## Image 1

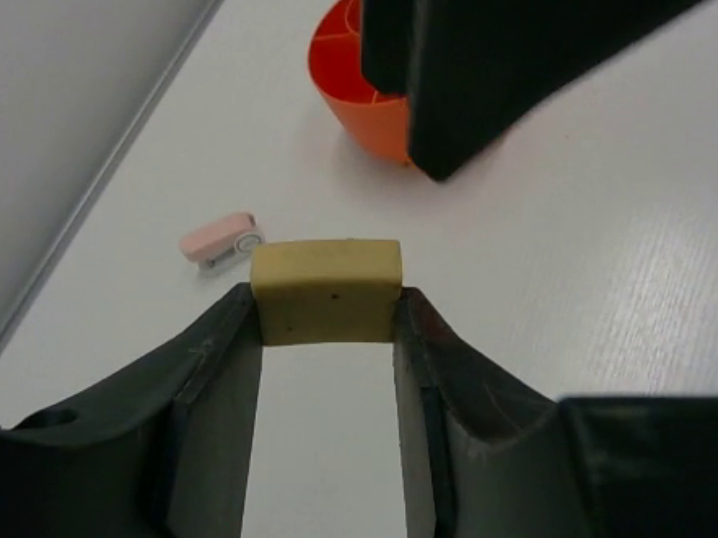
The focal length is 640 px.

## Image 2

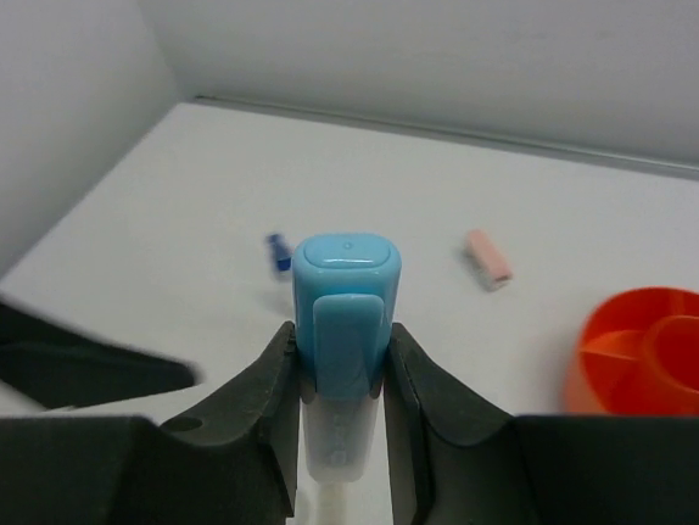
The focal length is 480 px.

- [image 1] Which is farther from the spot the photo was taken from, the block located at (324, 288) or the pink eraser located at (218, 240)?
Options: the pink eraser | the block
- the pink eraser
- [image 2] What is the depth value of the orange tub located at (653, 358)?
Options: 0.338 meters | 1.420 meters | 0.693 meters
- 0.338 meters
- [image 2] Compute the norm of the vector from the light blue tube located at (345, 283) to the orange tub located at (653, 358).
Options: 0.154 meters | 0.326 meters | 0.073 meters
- 0.326 meters
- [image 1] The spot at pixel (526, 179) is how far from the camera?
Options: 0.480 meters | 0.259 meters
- 0.480 meters
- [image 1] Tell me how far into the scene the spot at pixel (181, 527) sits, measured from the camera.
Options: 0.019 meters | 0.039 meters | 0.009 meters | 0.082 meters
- 0.082 meters
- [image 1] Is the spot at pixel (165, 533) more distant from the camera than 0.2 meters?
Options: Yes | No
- No
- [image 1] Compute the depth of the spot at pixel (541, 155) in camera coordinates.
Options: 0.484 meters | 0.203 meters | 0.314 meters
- 0.484 meters
